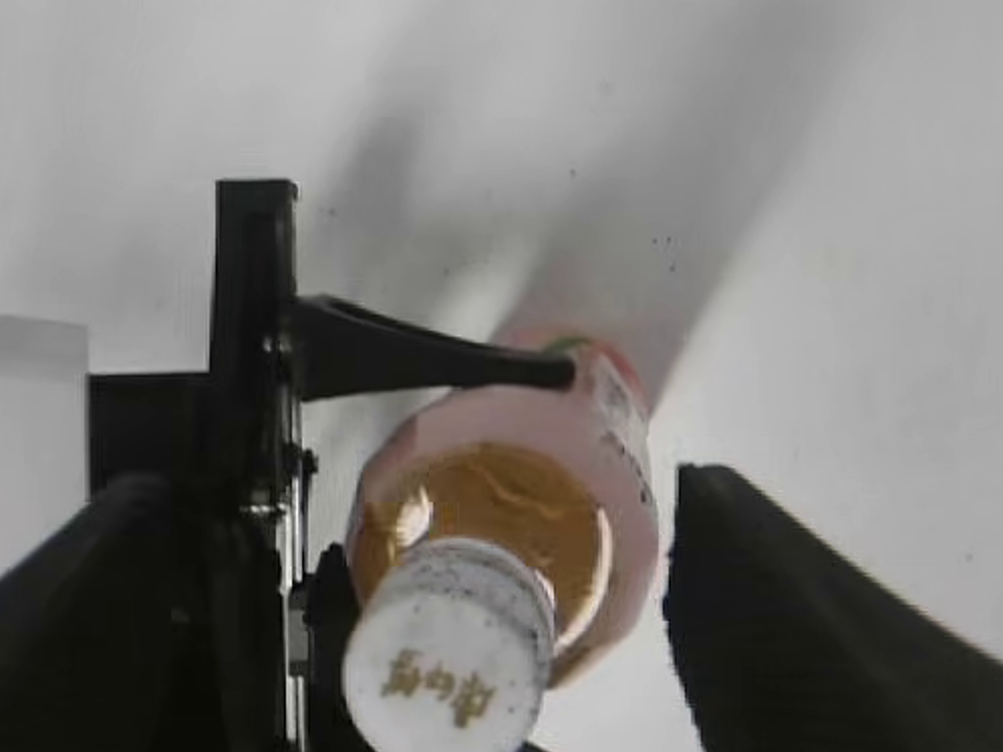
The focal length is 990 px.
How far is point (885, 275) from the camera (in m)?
0.323
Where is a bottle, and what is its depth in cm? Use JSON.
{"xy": [520, 619], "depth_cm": 13.5}
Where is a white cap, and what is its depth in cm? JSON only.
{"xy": [454, 636], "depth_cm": 13.5}
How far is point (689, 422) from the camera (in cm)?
34.2
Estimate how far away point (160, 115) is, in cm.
38.1
